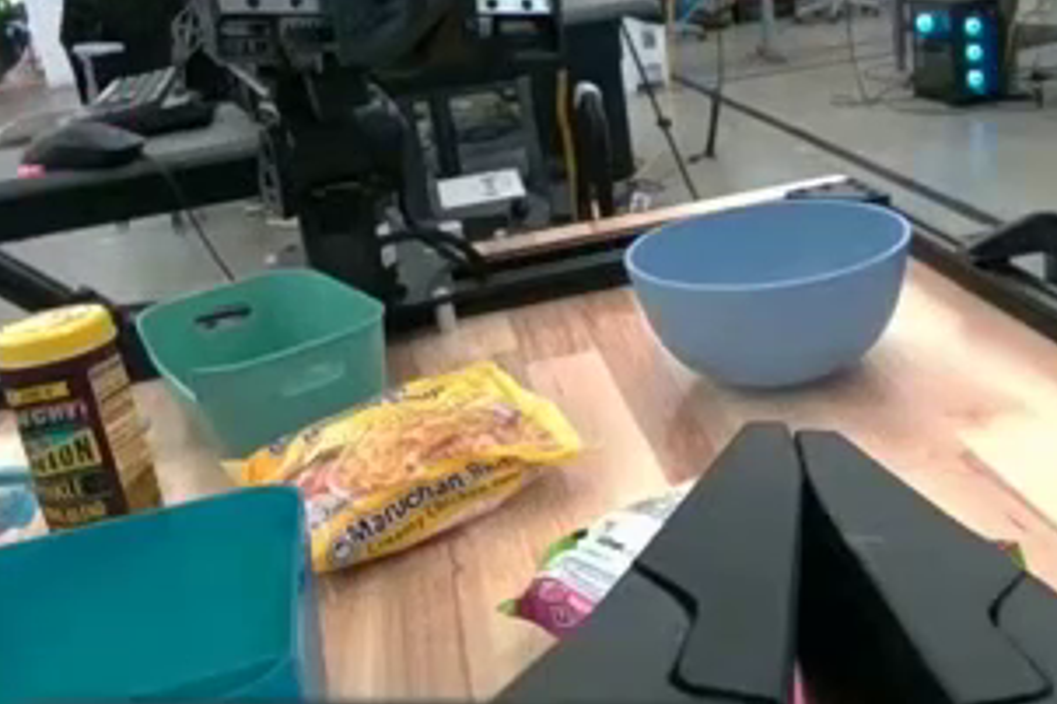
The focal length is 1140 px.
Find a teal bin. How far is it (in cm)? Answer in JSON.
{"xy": [274, 313], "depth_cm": 69.1}
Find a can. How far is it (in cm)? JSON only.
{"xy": [54, 359], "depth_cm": 47.6}
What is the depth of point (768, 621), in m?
0.07
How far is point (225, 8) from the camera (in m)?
0.53
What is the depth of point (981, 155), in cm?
431.1
